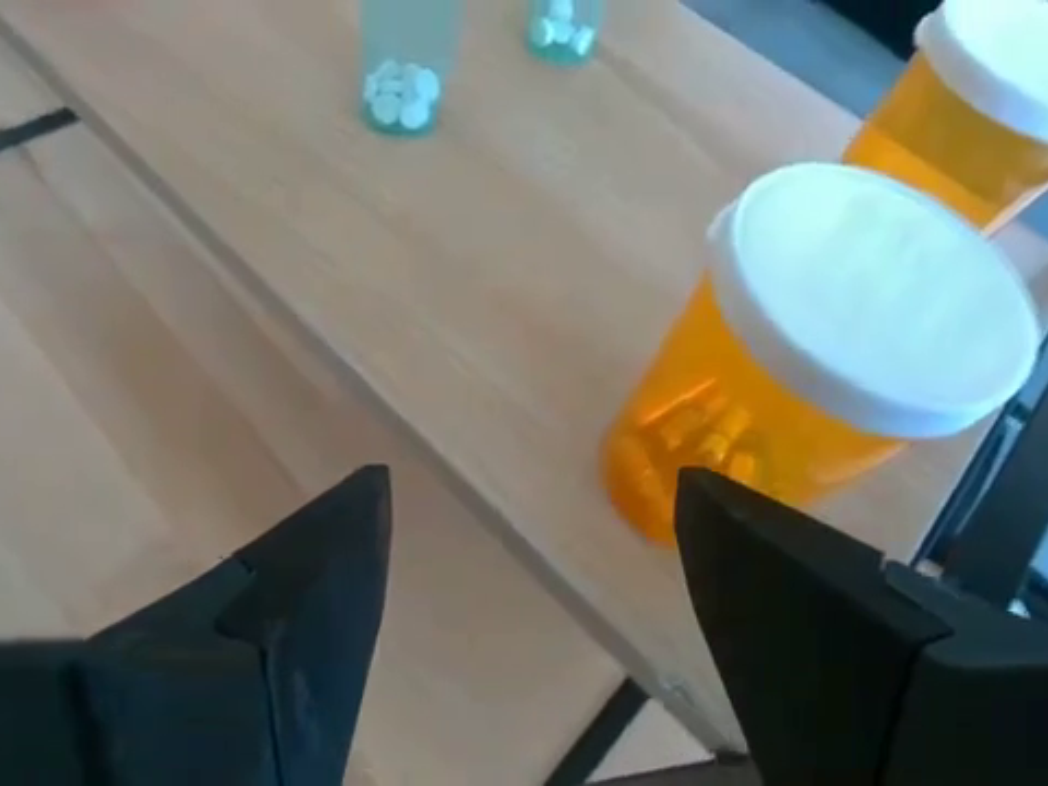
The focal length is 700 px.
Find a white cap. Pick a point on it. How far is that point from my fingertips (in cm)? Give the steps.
Where the fingertips would meet: at (532, 509), depth ≈ 10.9 cm
White cap: at (876, 308), depth ≈ 10.2 cm
Forward = object depth - fingertip depth = 10.2 - 10.9 = -0.7 cm
Right of the fingertips ≈ 5.0 cm
Down from the fingertips ≈ -3.0 cm
Total distance = √(forward² + right² + down²) = √((-0.7)² + 5.0² + (-3.0)²) = 5.9 cm
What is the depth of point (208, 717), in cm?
4.9
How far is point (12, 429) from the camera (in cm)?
28.3
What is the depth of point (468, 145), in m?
0.204
